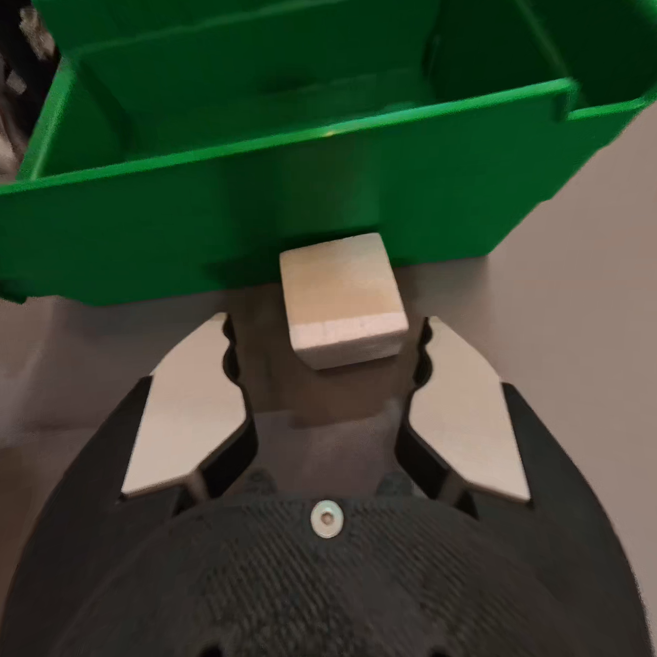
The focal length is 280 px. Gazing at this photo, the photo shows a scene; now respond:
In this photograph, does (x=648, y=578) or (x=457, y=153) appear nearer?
(x=457, y=153)

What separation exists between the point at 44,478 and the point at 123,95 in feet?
0.959

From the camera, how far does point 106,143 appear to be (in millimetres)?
221

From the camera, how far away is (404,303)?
0.167m

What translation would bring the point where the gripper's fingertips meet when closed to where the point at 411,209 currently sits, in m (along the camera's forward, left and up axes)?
(-0.029, -0.036, 0.043)

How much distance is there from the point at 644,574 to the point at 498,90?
234 mm

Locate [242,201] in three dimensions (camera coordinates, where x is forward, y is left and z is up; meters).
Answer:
(0.101, 0.032, 0.046)

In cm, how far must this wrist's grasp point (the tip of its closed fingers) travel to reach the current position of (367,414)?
5.8

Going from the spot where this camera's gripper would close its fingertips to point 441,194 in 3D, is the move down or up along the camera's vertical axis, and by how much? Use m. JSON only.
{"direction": "up", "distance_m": 0.046}

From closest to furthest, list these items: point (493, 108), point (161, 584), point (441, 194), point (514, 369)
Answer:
1. point (161, 584)
2. point (493, 108)
3. point (441, 194)
4. point (514, 369)

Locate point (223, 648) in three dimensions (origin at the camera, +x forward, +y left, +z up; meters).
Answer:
(0.037, 0.014, -0.043)

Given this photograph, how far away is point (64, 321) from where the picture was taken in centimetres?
19.0

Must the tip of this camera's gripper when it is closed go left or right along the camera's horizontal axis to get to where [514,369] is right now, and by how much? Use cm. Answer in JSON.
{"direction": "right", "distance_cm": 10.0}

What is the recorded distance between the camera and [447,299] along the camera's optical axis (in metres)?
0.164

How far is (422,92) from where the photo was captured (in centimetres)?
22.0

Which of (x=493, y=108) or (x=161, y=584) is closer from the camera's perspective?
(x=161, y=584)

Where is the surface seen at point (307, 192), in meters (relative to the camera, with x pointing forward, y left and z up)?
(0.100, 0.008, 0.049)

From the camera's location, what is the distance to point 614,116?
0.267ft

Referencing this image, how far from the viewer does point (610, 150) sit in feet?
0.606

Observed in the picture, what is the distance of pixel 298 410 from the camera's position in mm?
153

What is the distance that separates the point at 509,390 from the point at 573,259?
133mm

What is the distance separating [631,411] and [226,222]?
208 millimetres

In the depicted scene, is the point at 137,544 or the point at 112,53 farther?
the point at 112,53

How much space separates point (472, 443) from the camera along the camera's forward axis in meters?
0.069

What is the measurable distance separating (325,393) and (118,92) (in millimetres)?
301

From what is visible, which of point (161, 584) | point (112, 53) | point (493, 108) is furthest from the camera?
point (112, 53)

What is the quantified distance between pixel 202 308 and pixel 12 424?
0.134 metres
